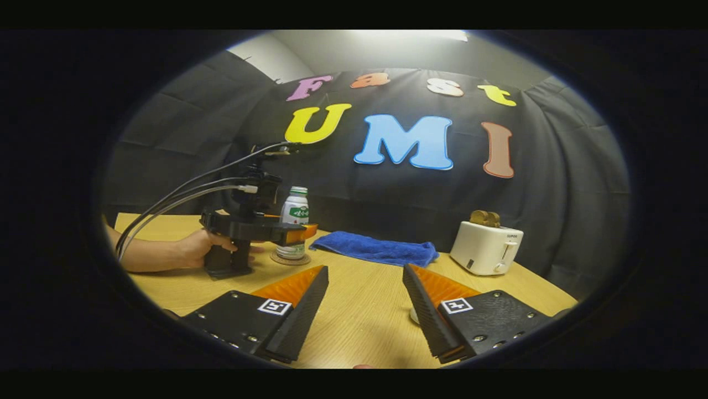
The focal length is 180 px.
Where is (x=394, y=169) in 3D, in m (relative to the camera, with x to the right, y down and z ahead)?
(0.151, -0.150, 0.652)

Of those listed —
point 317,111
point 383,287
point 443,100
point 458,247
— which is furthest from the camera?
point 317,111

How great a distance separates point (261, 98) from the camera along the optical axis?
0.957m

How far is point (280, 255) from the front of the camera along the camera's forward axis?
360 millimetres

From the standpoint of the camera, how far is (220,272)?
205mm

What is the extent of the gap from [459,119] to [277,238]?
807 millimetres

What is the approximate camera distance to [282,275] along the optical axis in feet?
0.965

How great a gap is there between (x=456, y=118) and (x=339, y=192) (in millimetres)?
627

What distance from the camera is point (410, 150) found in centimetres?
63.6

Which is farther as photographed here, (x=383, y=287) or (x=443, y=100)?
(x=443, y=100)

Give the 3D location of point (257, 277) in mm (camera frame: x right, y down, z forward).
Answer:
(-173, 148, 254)

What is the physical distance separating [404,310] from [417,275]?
0.494ft

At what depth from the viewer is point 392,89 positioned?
2.457 feet

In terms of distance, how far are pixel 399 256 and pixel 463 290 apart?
37.7 centimetres

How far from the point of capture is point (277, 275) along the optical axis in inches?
11.30

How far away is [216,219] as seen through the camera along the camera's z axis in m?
0.192

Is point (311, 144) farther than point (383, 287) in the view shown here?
Yes

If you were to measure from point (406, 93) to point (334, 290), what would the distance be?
3.136 feet

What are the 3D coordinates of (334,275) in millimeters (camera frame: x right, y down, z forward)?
(-41, 165, 332)

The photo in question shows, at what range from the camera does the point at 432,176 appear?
603 millimetres

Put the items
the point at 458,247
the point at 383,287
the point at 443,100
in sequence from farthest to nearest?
1. the point at 443,100
2. the point at 458,247
3. the point at 383,287

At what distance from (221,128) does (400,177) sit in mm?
1142

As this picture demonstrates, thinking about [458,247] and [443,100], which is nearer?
[458,247]
